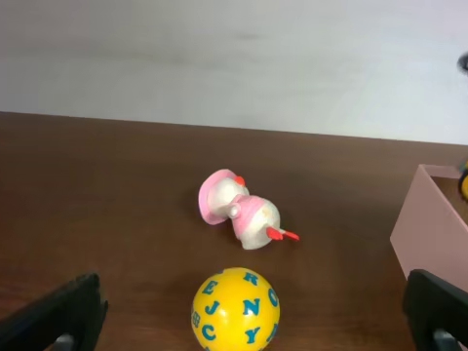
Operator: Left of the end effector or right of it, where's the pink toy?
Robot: Left.
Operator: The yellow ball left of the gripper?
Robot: Yes.
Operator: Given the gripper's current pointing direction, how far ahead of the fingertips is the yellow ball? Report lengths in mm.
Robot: 89 mm.
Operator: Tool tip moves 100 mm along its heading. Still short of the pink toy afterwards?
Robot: Yes.
